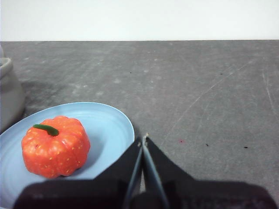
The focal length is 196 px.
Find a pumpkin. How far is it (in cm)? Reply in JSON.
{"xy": [55, 146], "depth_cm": 22.2}
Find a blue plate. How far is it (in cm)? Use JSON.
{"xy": [109, 126], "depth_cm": 32.2}
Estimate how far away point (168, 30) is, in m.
0.702
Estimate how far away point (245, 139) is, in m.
0.289
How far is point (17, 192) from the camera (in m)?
0.233
